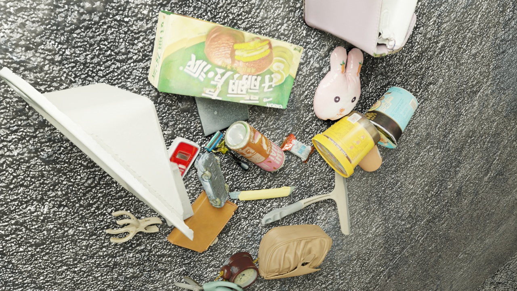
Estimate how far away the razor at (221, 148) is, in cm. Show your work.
Edges: (210, 139), (249, 168)
Physical size across the view ~ 9.8 cm
Size in pixels = sqrt((249 - 210)**2 + (168 - 139)**2) = 49 px
Focal length ~ 370 px
Distance from the camera = focal length * physical size / size in pixels = 370 * 9.8 / 49 = 74.0 cm
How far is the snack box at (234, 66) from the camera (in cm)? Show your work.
Edges: (153, 48), (294, 81)
Physical size across the view ~ 23.7 cm
Size in pixels = sqrt((294 - 153)**2 + (81 - 48)**2) = 145 px
Distance from the camera = focal length * physical size / size in pixels = 370 * 23.7 / 145 = 60.5 cm
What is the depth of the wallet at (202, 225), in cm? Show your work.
Edges: (229, 201), (191, 250)
Physical size across the view ~ 13.3 cm
Size in pixels = sqrt((229 - 191)**2 + (250 - 201)**2) = 62 px
Distance from the camera = focal length * physical size / size in pixels = 370 * 13.3 / 62 = 79.4 cm
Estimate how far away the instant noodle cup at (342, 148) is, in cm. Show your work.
Edges: (339, 119), (373, 171)
Physical size across the view ~ 13.9 cm
Size in pixels = sqrt((373 - 339)**2 + (171 - 119)**2) = 62 px
Distance from the camera = focal length * physical size / size in pixels = 370 * 13.9 / 62 = 83.0 cm
